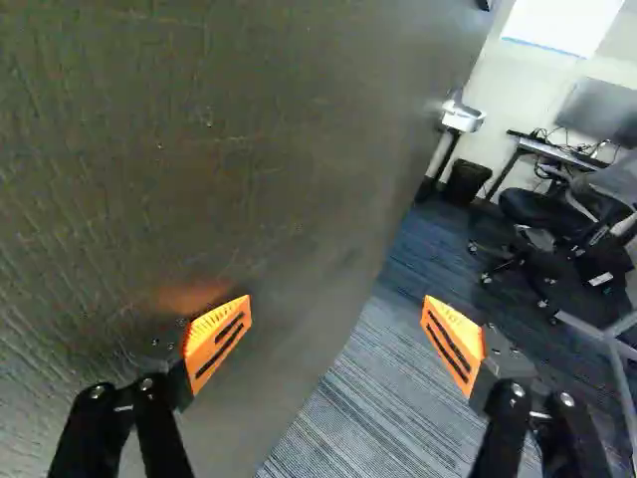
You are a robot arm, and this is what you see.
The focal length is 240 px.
> Measure the bin at pixel (467,181) to the desk at pixel (560,154), straight line. In m, please. Return JSON.
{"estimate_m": 0.72}
> The desk at pixel (560,154) and the bin at pixel (467,181): which of them is farther from the lens? Return JSON.
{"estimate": "bin"}
> Is it the office chair at pixel (557,220) or the spot at (557,30) that's closer to the camera? Return JSON.
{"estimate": "office chair at pixel (557,220)"}
> Is the spot at (521,419) located more distant from the camera compared to the spot at (568,326)? Return JSON.
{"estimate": false}
> Find which of the spot at (446,151) and the spot at (532,401) lies farther from the camera. Return JSON.
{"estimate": "spot at (446,151)"}
